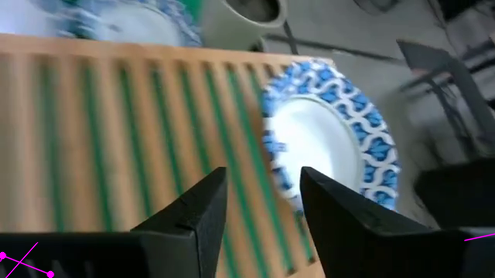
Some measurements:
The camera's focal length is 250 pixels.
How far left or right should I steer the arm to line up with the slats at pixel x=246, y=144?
Left 1 centimeter

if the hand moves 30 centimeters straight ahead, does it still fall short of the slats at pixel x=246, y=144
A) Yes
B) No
B

